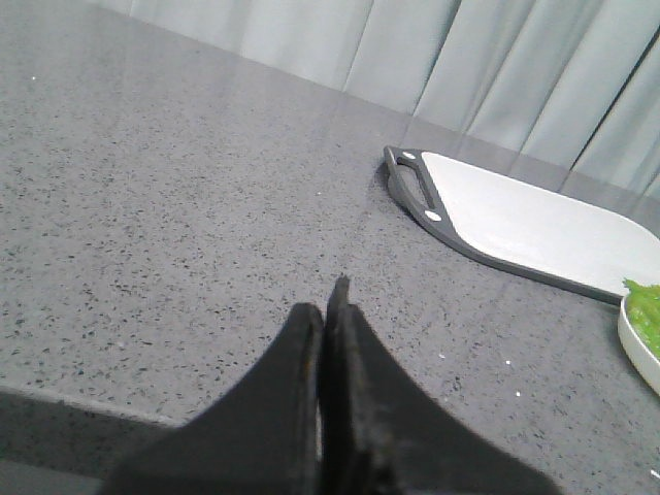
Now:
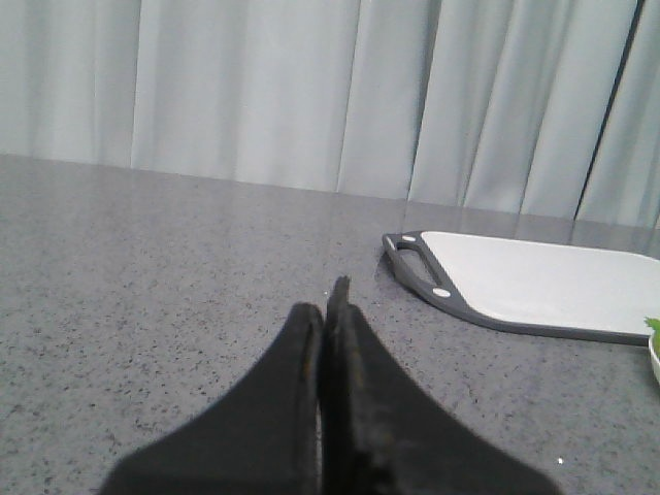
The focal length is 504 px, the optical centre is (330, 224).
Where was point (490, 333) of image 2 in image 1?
[472, 264]
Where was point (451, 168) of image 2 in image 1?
[464, 91]
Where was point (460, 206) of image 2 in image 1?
[463, 133]
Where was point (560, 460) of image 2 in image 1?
[518, 393]
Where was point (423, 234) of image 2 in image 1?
[423, 154]
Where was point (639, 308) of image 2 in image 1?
[616, 268]
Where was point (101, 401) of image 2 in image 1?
[82, 255]
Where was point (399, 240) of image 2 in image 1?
[399, 155]
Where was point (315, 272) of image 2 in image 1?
[310, 170]
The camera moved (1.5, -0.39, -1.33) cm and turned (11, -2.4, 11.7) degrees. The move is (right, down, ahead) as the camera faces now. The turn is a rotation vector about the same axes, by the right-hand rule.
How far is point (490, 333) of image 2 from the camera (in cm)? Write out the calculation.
Same point in image 1: (472, 264)
Lens distortion: small
Corrected for the turn = (472, 264) rotated by (-11, 2.4, -11.7) degrees = (515, 331)
Shift in x = 515 - 490 = 25 px
Pixels from centre = 515 - 330 = 185 px
Depth = (focal length * move right - pixels from centre * move ahead) / shift = (504 * 1.5 - 185 * (-1.33)) / 25 = (756 - (-246.05)) / 25 = 1002.05 / 25 = 40.1 cm
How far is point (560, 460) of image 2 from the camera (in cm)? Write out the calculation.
Same point in image 1: (518, 393)
Lens distortion: small
Corrected for the turn = (518, 393) rotated by (-11, 2.4, -11.7) degrees = (603, 463)
Shift in x = 603 - 560 = 43 px
Pixels from centre = 603 - 330 = 273 px
Depth = (focal length * move right - pixels from centre * move ahead) / shift = (504 * 1.5 - 273 * (-1.33)) / 43 = (756 - (-363.09)) / 43 = 1119.09 / 43 = 26.0 cm
